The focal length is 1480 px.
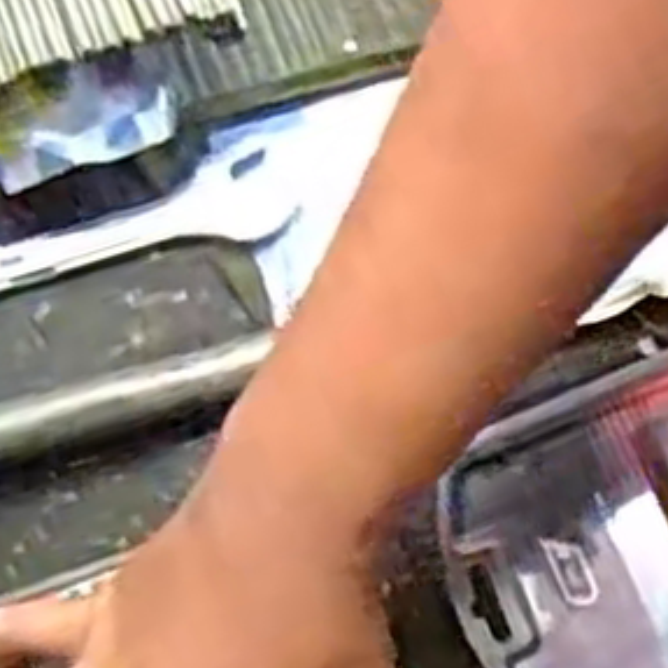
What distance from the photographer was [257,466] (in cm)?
41.3

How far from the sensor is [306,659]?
0.423 metres

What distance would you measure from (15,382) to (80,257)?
54 mm

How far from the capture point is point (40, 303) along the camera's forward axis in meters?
0.560

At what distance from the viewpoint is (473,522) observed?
51.7 cm

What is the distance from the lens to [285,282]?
22.23 inches

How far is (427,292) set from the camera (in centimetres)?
37.8

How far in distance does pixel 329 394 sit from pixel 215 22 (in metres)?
0.178

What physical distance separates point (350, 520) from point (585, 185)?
11.6 cm

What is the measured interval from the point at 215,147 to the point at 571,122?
0.828 feet

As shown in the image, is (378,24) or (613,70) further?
(378,24)

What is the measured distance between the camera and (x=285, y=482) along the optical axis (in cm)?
41.0

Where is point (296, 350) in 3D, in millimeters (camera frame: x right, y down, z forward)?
(-10, 4, 403)

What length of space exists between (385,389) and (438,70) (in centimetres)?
8.6

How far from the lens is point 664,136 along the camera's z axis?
356mm

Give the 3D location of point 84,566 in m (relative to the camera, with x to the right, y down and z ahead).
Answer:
(-0.087, 0.082, 0.527)

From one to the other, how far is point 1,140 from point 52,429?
0.104 meters

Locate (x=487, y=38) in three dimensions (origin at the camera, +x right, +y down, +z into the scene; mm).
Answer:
(37, -70, 352)

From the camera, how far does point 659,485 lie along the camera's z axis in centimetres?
50.6
